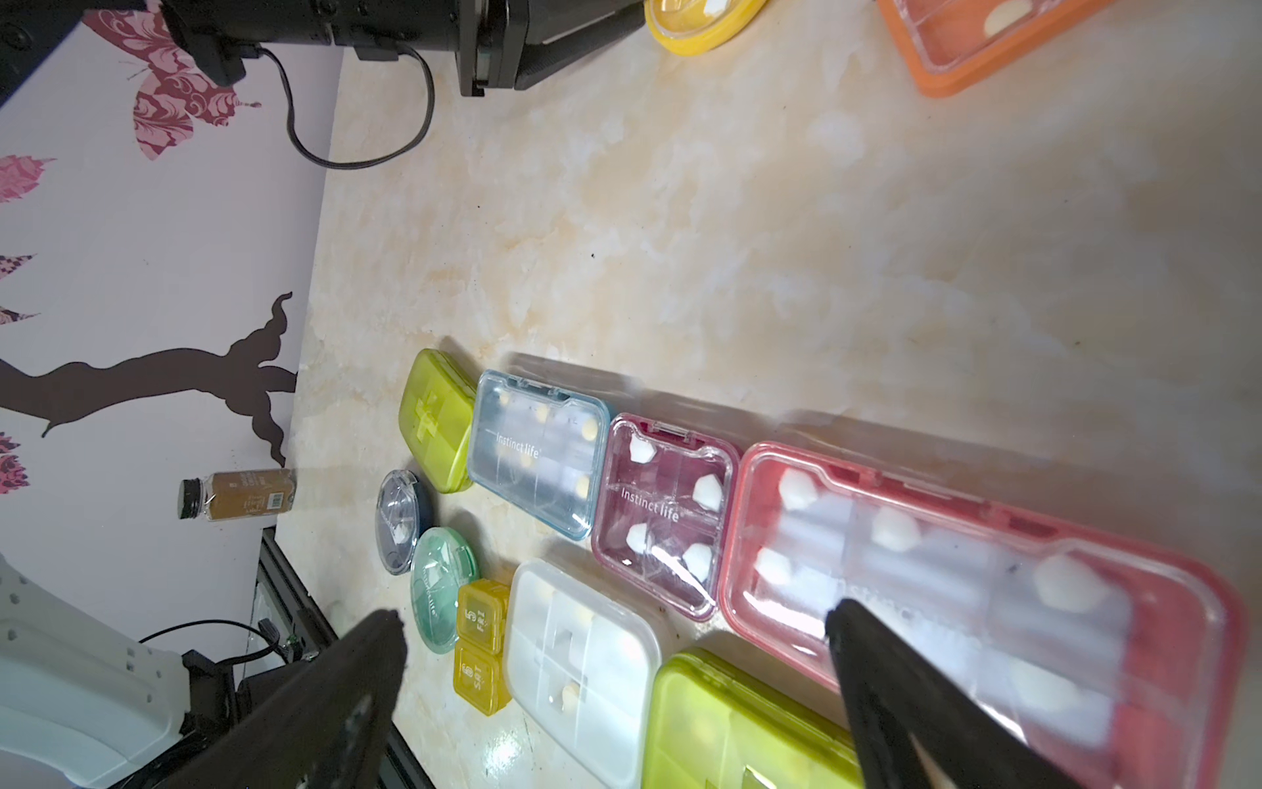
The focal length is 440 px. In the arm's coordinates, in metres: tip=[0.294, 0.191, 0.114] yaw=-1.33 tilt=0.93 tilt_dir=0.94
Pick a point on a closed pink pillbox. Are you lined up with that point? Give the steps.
Closed pink pillbox: at (956, 567)
Where the gripper would land if lowered vertically: (778, 573)
Gap right in the image ~ 0.052 m
Gap up in the image ~ 0.008 m
Image right, in the arm's axes = (cos(yaw), sin(yaw)) = (cos(-1.33), sin(-1.33)) = (0.238, -0.971)
Image up, in the arm's axes = (-sin(yaw), cos(yaw)) = (0.971, 0.238)
Move = gap right * image right + gap up * image up = 0.052 * (0.238, -0.971) + 0.008 * (0.971, 0.238) = (0.020, -0.049) m
Target = tip + move = (0.294, 0.191) + (0.020, -0.049) = (0.314, 0.142) m
Distance to move = sqrt(0.020**2 + (-0.049)**2) = 0.053 m
Lined up (within 0.02 m)? 0.053 >= 0.02, so no
